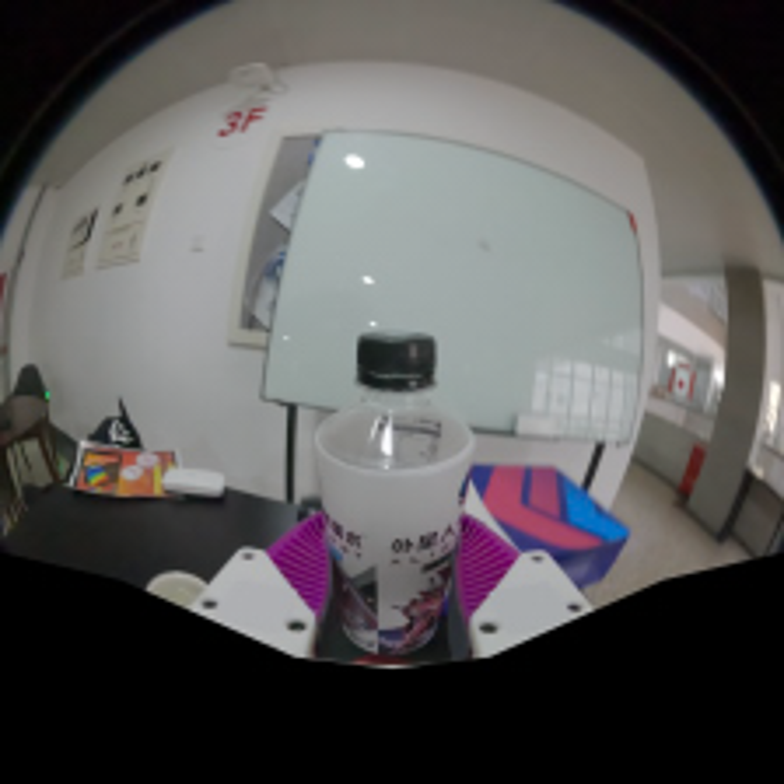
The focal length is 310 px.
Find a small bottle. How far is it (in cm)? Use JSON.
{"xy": [393, 467], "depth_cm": 8.9}
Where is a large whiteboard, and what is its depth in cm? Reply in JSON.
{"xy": [526, 281], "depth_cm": 78.7}
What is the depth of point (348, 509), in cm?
9.7
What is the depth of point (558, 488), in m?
0.518
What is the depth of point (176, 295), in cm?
114.1
